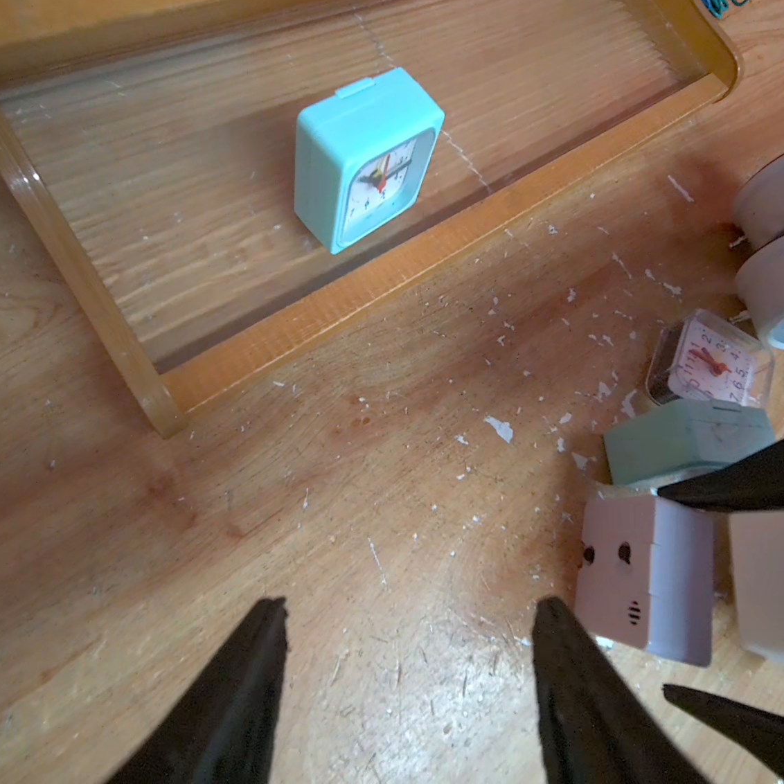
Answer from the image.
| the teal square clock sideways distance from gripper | left by 15 millimeters |
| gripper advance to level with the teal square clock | 144 millimeters |
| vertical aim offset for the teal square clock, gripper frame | up by 77 millimeters |
